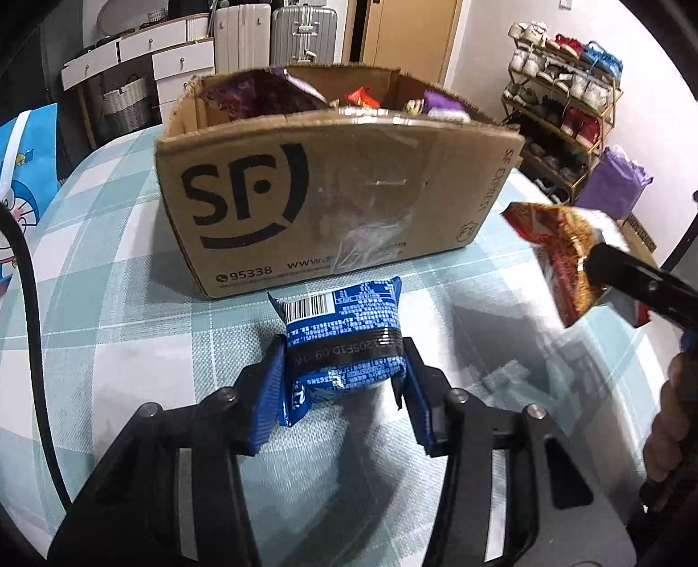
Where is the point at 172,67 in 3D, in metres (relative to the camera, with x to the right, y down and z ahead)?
(-1.185, -1.435, 1.108)

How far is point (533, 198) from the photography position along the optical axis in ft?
1.242

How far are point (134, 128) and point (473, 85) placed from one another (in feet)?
10.110

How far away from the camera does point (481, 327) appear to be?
21.3 cm

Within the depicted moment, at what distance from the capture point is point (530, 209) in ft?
0.516

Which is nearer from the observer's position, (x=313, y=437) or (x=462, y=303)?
(x=313, y=437)

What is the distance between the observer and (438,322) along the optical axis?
8.30 inches

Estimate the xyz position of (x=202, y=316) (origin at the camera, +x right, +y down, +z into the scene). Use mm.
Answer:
(-111, 26, 187)

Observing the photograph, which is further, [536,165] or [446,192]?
[536,165]

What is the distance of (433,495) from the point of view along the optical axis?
12.9cm

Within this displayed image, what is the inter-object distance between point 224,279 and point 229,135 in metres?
0.100

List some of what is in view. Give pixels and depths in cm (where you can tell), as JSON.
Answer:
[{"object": "purple bag", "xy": [614, 184]}, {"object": "open cardboard box", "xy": [333, 192], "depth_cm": 14.0}, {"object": "blue snack packet", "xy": [347, 335], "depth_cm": 10.3}, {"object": "shoe rack", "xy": [569, 108]}, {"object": "checked tablecloth", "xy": [128, 304], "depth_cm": 17.9}]

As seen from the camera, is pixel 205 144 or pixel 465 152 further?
pixel 465 152

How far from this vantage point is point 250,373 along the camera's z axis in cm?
8.7

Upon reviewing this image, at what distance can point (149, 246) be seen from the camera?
0.719 ft

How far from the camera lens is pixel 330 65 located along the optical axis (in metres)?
0.227

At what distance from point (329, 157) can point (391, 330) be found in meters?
0.084

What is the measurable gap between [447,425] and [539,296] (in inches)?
9.82
